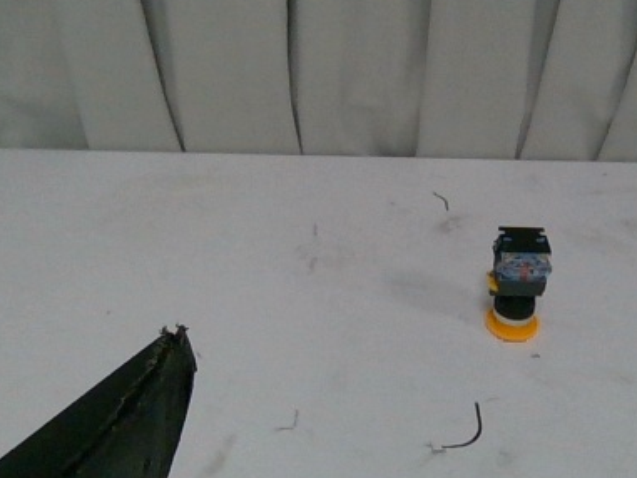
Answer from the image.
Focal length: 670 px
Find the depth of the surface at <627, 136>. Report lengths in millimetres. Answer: 648 millimetres.
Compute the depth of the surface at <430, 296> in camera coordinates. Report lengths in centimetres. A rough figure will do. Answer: 51 centimetres.
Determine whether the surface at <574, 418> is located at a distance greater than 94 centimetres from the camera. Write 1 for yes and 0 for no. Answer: 0
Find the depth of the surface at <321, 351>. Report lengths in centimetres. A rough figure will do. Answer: 47 centimetres.
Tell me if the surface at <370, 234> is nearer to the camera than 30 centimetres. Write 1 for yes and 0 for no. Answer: 0
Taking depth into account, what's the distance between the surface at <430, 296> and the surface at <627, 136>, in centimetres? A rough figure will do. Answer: 31 centimetres.
